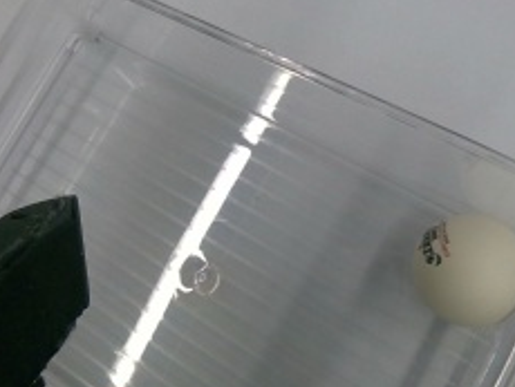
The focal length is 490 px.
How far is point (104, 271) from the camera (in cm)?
22.9
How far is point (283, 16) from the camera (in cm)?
23.8
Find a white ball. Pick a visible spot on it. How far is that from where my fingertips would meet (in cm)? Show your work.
Where the fingertips would meet: pixel (321, 213), depth ≈ 11.4 cm
White ball: pixel (471, 267), depth ≈ 16.0 cm
Forward = object depth − fingertip depth = 16.0 − 11.4 = 4.6 cm
Right of the fingertips ≈ 5.4 cm
Down from the fingertips ≈ 2.1 cm
Distance = √(forward² + right² + down²) = √(4.6² + 5.4² + 2.1²) = 7.4 cm
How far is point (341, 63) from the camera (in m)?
0.228
